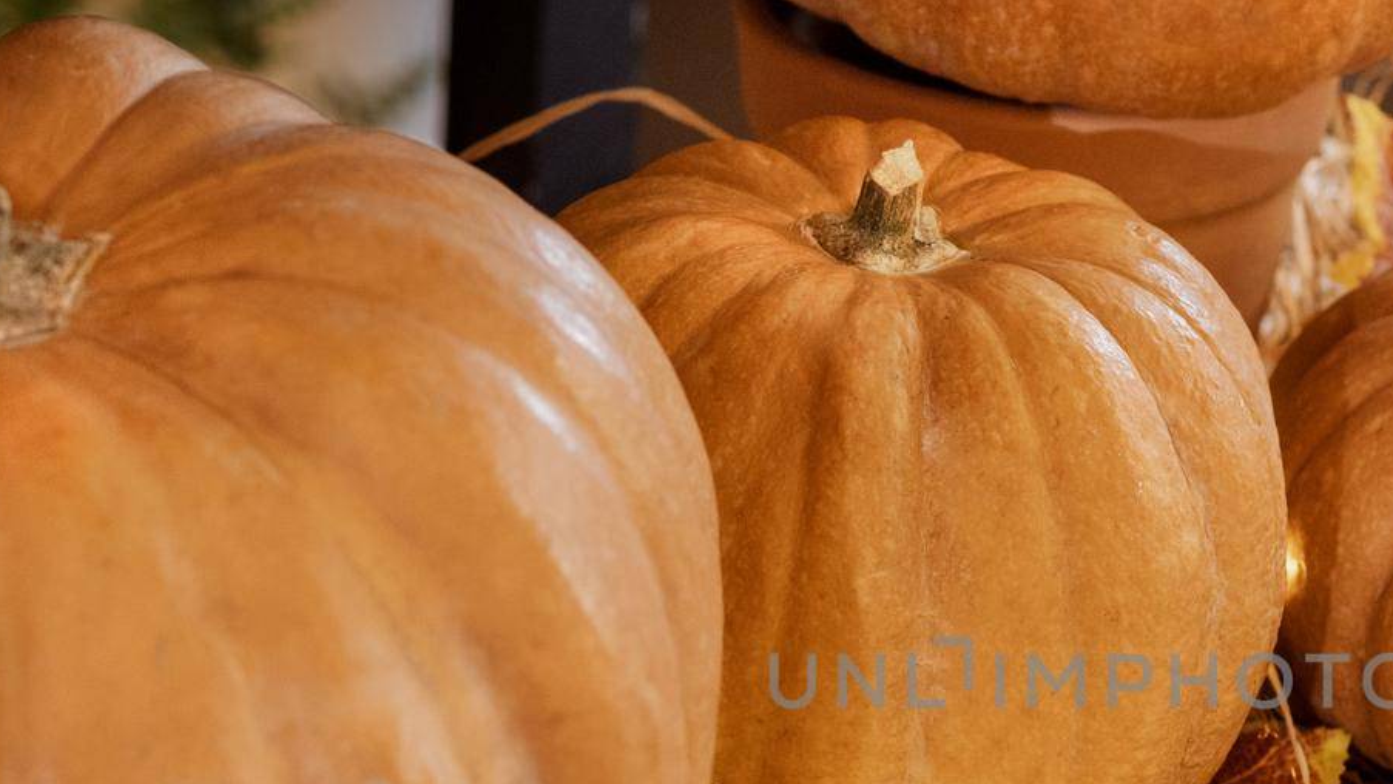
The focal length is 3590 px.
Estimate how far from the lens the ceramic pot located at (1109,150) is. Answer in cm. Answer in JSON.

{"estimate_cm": 99.6}

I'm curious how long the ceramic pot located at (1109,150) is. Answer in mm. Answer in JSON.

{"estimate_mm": 162}

